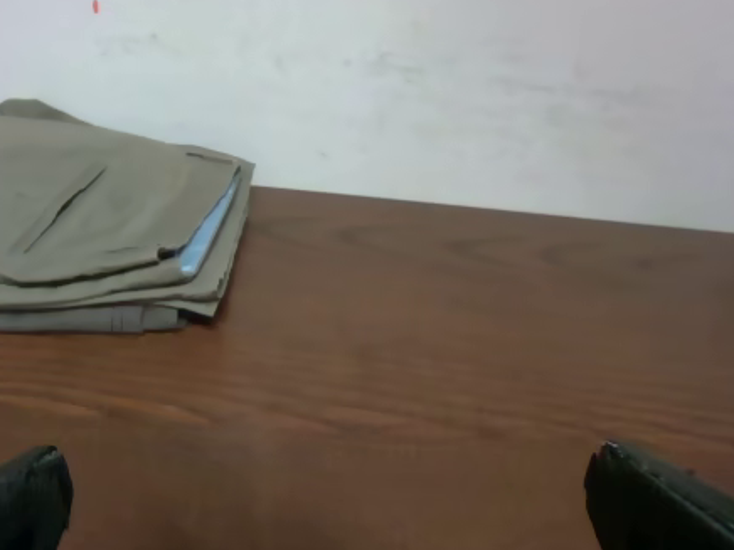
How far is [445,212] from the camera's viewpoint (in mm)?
606

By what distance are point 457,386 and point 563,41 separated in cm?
37.3

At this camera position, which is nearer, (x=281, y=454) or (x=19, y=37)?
(x=281, y=454)

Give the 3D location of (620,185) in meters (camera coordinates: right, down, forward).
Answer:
(0.283, -0.100, 0.632)

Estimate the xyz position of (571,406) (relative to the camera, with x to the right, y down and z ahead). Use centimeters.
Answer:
(13.5, 8.7, 37.1)

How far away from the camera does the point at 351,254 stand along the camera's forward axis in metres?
0.499

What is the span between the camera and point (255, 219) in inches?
20.85

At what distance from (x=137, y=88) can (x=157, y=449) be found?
39.1cm

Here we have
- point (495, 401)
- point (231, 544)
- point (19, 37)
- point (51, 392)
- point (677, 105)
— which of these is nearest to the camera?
point (231, 544)

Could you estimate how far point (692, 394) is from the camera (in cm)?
40.3

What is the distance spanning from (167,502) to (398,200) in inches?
16.72

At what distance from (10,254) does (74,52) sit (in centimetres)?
26.3

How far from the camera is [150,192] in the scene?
0.443 m

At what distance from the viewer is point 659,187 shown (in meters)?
0.637

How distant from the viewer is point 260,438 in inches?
11.99

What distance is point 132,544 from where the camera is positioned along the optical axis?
0.785 feet

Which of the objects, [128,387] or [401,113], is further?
[401,113]

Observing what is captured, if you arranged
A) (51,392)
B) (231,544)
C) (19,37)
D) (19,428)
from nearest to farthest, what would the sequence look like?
(231,544)
(19,428)
(51,392)
(19,37)

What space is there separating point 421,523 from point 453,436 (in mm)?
67

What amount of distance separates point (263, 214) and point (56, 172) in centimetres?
18.8

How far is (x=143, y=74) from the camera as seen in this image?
1.723ft

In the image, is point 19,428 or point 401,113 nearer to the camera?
point 19,428

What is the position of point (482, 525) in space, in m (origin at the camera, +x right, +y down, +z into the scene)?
(0.058, 0.128, 0.280)
